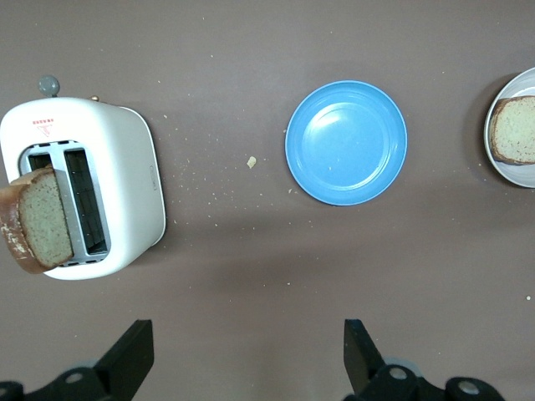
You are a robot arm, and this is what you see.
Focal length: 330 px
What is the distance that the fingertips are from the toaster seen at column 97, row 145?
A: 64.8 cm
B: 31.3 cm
B
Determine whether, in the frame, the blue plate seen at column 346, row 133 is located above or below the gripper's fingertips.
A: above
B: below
A
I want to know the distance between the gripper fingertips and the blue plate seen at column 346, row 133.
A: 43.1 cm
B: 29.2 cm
A
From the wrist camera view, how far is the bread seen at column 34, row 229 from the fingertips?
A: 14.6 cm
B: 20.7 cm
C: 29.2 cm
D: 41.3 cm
C
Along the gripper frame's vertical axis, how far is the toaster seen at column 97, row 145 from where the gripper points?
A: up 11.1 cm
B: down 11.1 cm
A
